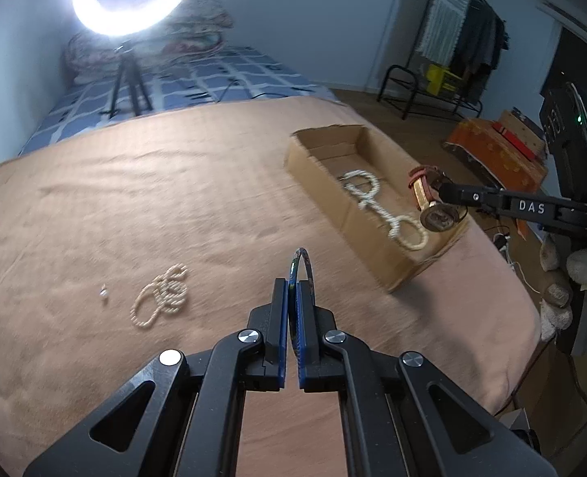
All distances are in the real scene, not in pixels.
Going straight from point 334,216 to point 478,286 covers 10.3 in.
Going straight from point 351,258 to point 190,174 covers 10.2 in.
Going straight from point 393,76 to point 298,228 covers 84.4 in.
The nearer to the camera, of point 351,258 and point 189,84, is point 351,258.
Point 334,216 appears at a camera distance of 12.7 in.
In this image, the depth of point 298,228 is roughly 12.6 in.
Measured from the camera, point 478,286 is 12.3 in away.
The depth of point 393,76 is 67.7 in.
